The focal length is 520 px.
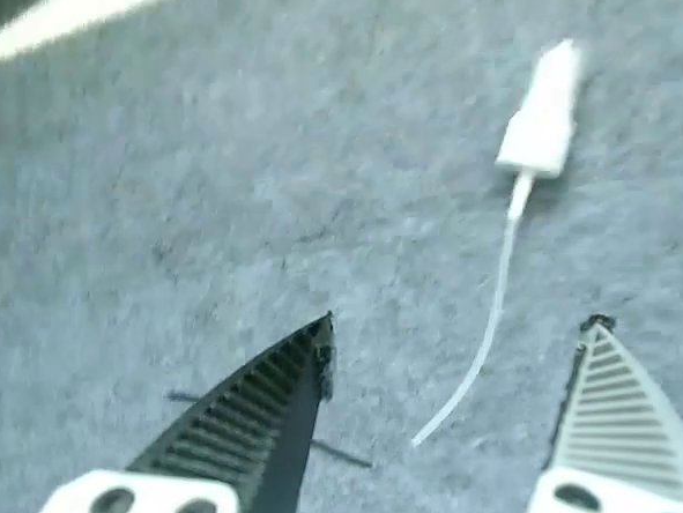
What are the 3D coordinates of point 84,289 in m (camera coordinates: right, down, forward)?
(-0.135, 0.017, 0.276)

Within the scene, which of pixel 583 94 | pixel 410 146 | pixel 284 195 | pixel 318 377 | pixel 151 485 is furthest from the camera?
pixel 284 195

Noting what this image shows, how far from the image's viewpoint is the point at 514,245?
19.9 centimetres

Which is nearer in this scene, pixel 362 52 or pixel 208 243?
pixel 362 52

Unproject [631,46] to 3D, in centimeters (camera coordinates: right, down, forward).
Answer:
(10.0, -7.2, 17.9)

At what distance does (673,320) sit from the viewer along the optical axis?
0.600ft

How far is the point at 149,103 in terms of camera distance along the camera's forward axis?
0.827 ft

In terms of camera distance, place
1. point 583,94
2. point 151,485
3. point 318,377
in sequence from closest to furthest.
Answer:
1. point 151,485
2. point 318,377
3. point 583,94

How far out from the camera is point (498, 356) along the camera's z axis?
0.673ft

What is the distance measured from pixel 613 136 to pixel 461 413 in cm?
11.9

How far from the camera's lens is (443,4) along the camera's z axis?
0.200 metres

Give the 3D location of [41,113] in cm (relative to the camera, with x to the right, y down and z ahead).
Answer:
(-15.8, -7.5, 27.7)

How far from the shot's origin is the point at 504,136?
197 millimetres

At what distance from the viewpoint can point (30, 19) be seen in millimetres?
273

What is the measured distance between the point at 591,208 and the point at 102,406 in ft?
0.832

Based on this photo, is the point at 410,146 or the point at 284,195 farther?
the point at 284,195

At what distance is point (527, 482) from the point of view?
0.205 m

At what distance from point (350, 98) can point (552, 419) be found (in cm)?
15.0

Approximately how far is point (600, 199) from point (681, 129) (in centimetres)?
3.4

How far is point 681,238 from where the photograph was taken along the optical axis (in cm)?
18.0

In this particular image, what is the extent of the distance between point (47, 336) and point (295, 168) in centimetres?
17.3

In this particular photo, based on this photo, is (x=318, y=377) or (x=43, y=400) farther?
(x=43, y=400)

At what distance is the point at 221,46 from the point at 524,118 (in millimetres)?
138
